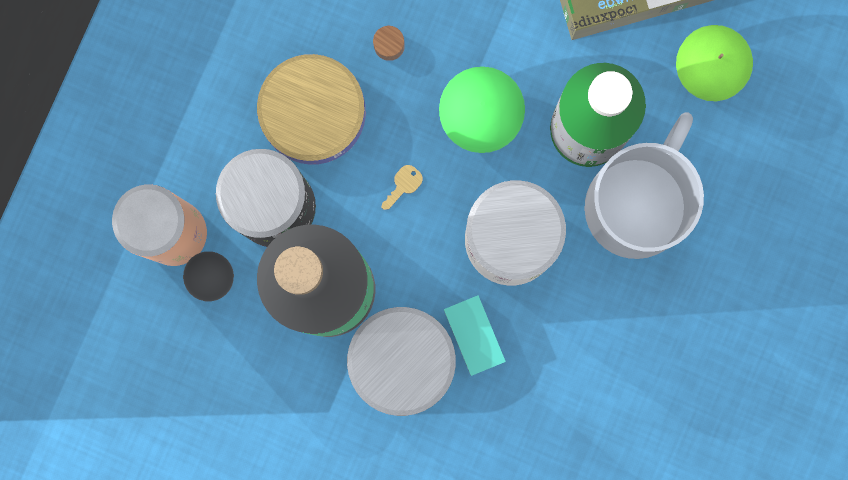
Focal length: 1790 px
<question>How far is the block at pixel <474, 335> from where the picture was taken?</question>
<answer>1.41 meters.</answer>
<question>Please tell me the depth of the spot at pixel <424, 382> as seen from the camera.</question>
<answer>1.40 meters.</answer>
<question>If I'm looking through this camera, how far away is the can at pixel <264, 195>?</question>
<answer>1.32 meters.</answer>
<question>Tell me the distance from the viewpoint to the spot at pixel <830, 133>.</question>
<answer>1.44 meters.</answer>
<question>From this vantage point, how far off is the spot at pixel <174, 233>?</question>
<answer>1.31 meters.</answer>
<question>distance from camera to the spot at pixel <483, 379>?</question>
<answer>1.43 meters.</answer>
